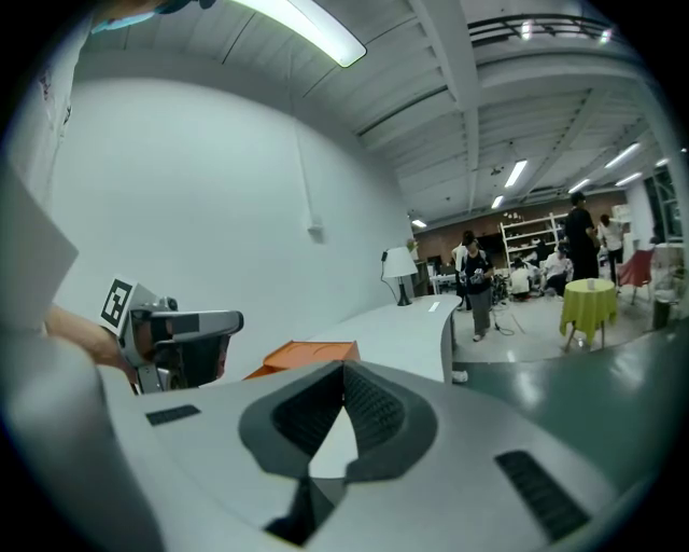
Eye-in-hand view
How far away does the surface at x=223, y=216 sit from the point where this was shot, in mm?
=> 518
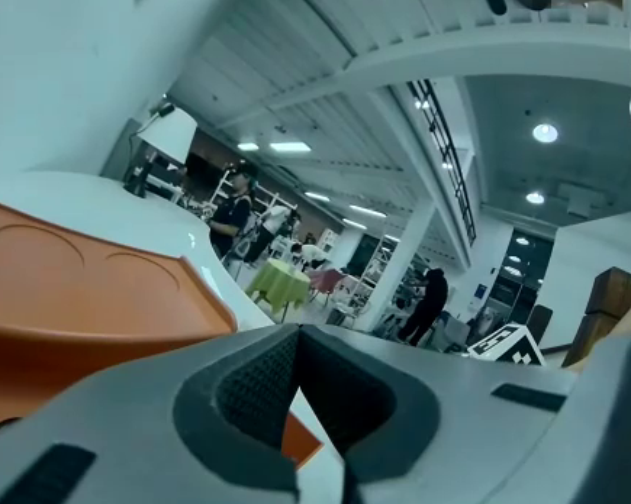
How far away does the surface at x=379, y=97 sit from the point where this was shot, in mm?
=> 1782
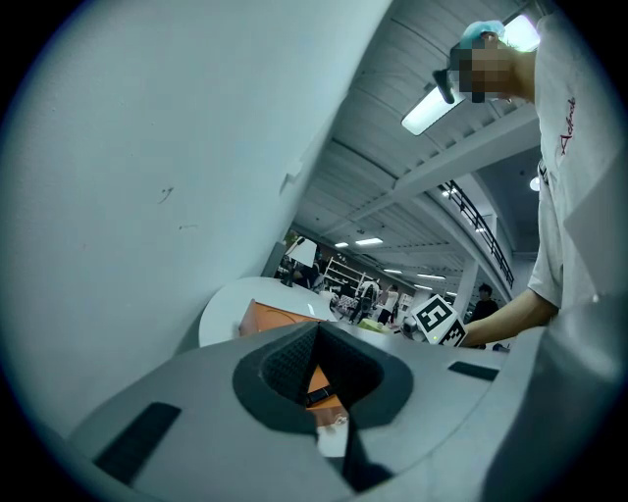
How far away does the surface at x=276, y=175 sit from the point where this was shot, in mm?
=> 516
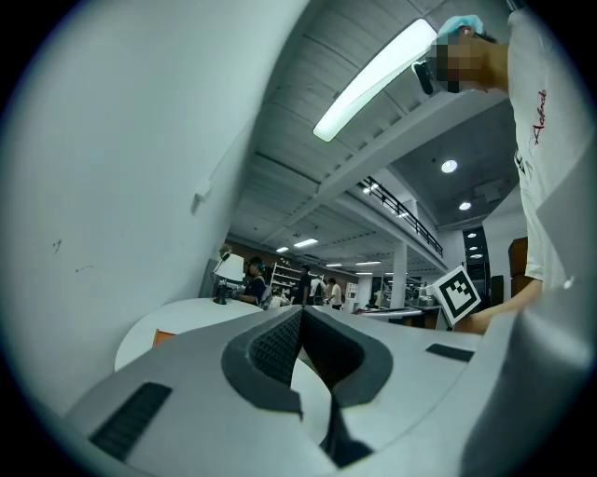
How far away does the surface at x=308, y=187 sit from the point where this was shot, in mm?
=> 2162
